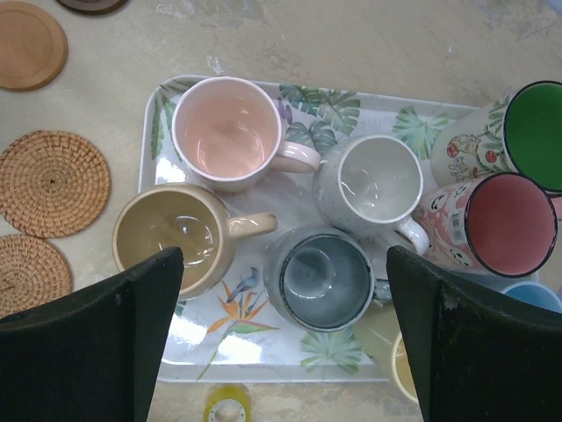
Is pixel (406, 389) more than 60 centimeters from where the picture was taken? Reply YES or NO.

NO

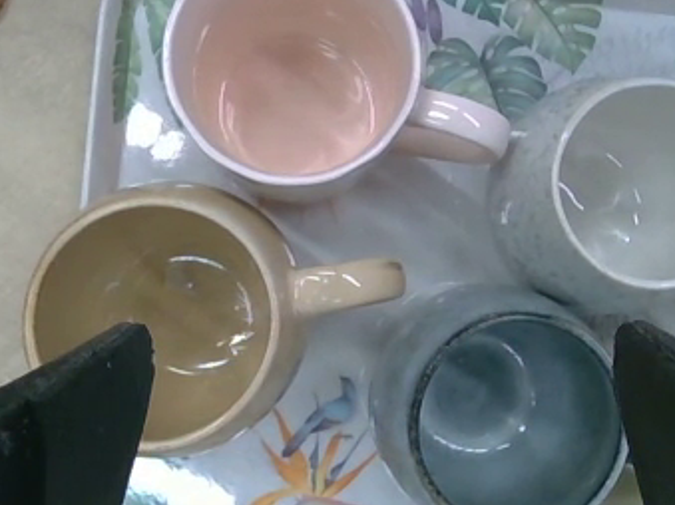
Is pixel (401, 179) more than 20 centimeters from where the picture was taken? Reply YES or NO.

YES

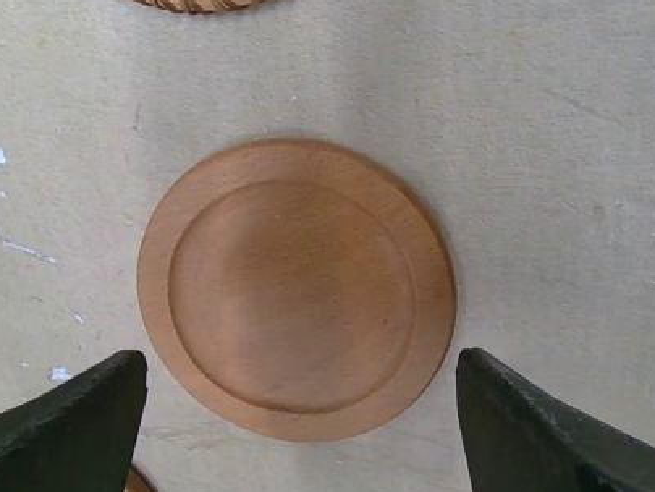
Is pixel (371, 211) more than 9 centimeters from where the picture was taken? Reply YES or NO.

YES

